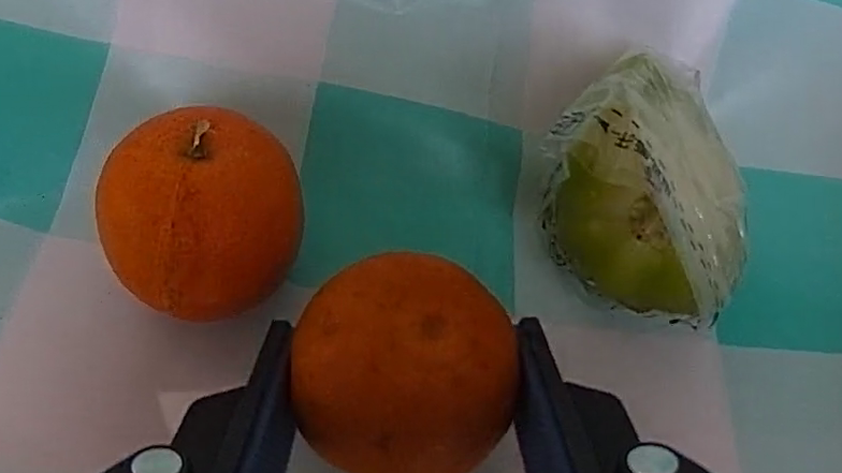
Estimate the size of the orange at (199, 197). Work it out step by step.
True span ≈ 4.3 cm
Endpoints: (199, 106), (199, 320)
Apparent span = 320 - 106 = 214 px
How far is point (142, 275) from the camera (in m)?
0.120
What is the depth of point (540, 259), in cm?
16.4
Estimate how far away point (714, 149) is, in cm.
15.3
